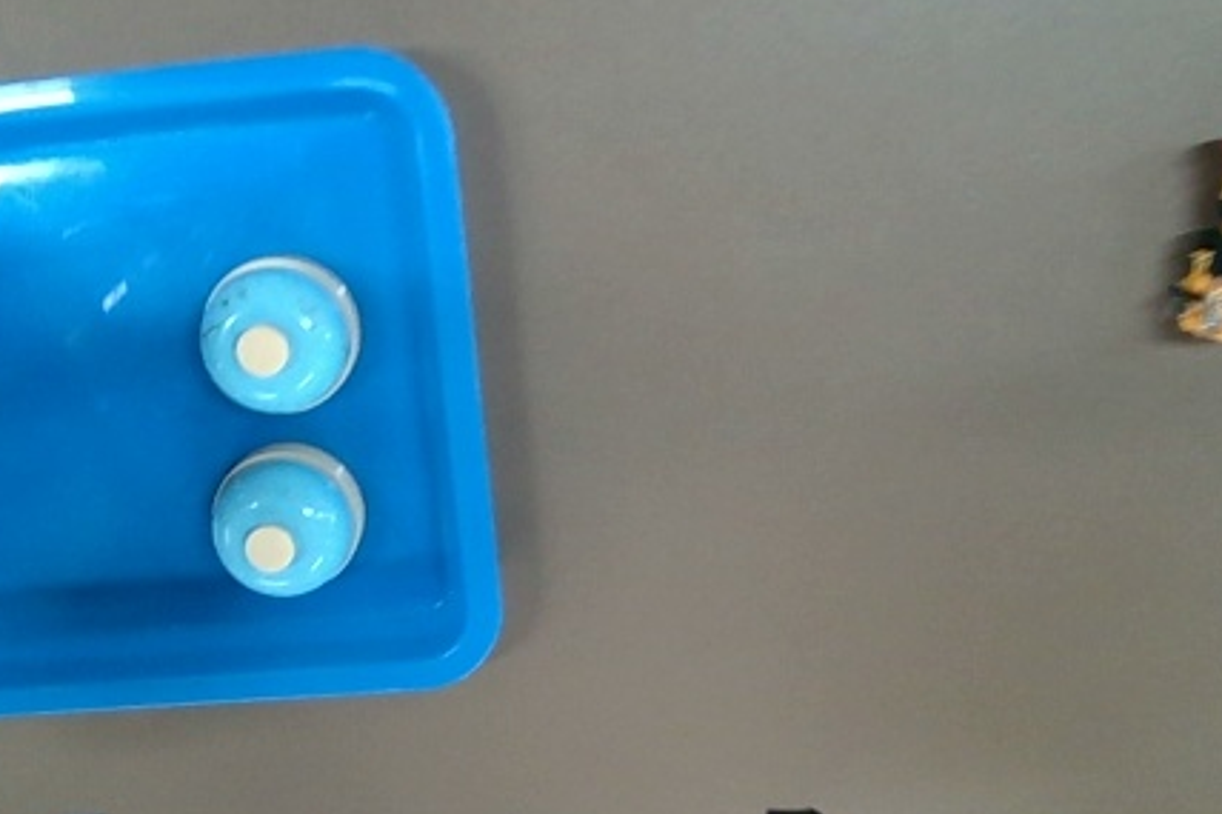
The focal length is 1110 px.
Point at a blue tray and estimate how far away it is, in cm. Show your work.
Pixel: (32, 241)
Edges: (30, 84), (95, 709)
Size in pixels = √((95 - 30)² + (709 - 84)²) = 628 px
Real size ≈ 26.4 cm
Depth = focal length · real size / size in pixels = 1110 · 26.4 / 628 = 46.7 cm
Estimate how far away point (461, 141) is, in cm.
44.4
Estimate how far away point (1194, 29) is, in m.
0.42
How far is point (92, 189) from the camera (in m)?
0.45
